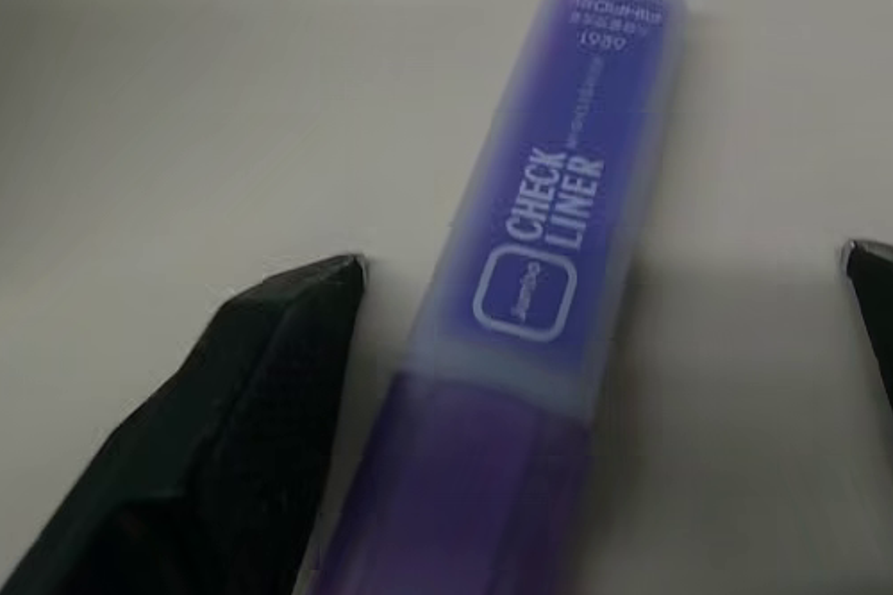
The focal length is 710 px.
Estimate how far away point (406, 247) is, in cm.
10.9
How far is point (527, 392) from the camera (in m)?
0.084
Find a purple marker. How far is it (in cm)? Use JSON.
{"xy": [454, 519], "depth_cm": 7.6}
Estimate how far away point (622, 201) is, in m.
0.099
